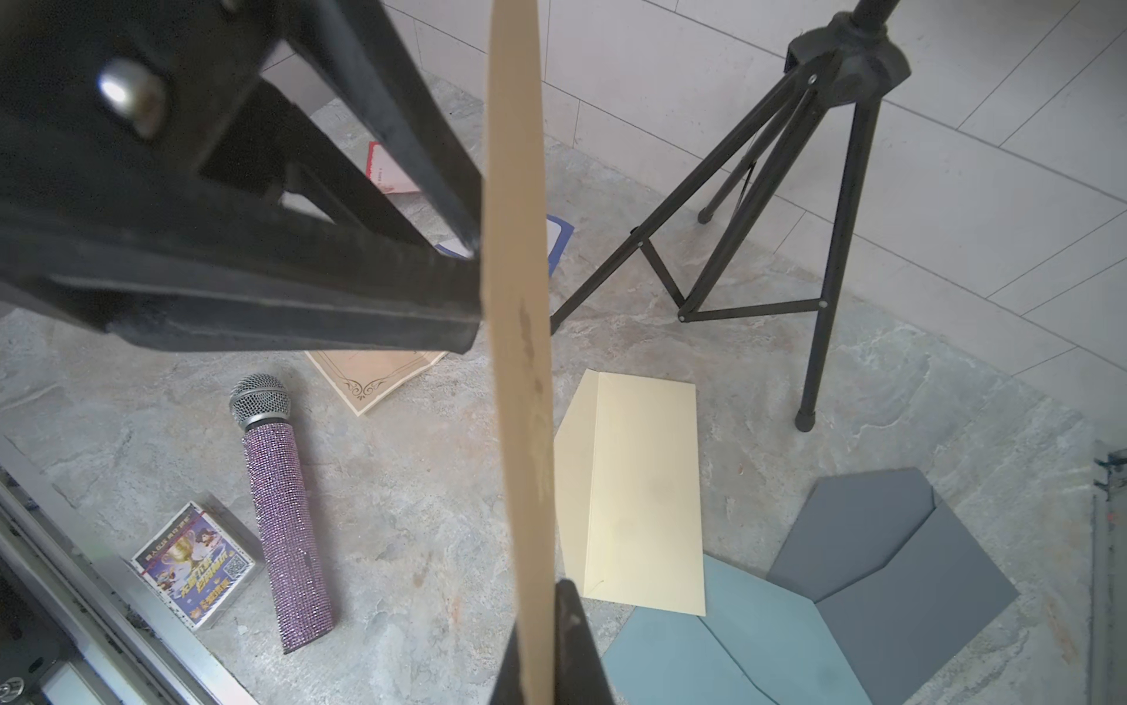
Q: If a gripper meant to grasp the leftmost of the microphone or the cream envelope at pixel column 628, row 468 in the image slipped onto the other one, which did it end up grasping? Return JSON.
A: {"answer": "the cream envelope"}
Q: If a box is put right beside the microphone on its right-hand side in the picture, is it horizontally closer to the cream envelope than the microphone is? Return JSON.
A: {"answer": "yes"}
